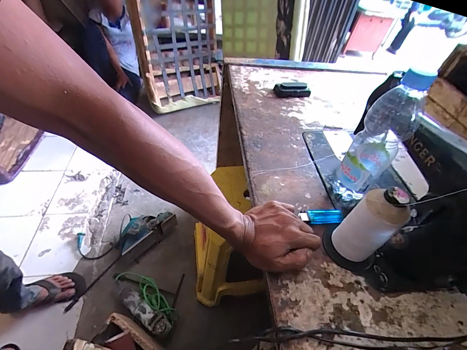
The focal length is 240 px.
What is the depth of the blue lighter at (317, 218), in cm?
42.0
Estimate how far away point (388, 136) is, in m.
0.361
